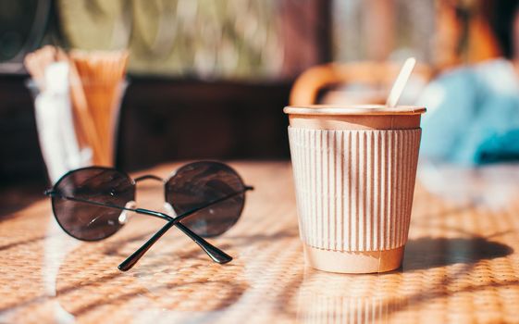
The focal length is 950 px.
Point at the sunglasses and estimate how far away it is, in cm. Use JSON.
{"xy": [183, 198], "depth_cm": 68.4}
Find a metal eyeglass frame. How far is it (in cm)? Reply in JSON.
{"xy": [166, 228], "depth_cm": 61.1}
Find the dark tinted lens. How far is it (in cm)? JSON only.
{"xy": [94, 192], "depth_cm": 65.4}
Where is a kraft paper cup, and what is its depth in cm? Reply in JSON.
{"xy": [354, 183], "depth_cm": 56.3}
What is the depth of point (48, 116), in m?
0.823
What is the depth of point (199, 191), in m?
0.683
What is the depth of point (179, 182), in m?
0.683
